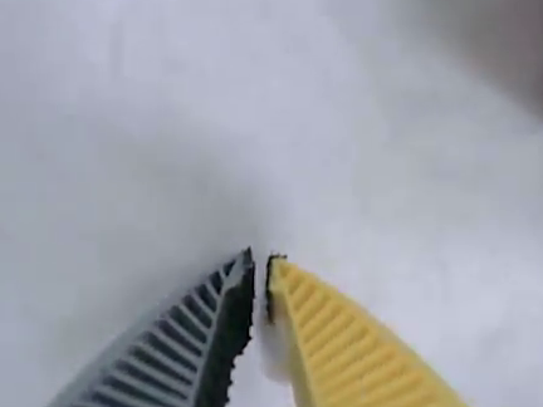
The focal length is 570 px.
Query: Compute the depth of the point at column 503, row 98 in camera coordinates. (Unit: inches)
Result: Its depth is about 4.7 in.
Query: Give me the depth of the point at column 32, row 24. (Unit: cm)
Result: The depth is 12.0 cm.
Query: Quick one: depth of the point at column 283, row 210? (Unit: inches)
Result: About 4.9 in.
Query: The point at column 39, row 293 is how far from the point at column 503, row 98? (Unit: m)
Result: ~0.110 m
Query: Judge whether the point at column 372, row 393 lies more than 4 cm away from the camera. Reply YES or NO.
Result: YES
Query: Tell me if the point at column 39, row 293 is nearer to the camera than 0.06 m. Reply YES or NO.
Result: NO
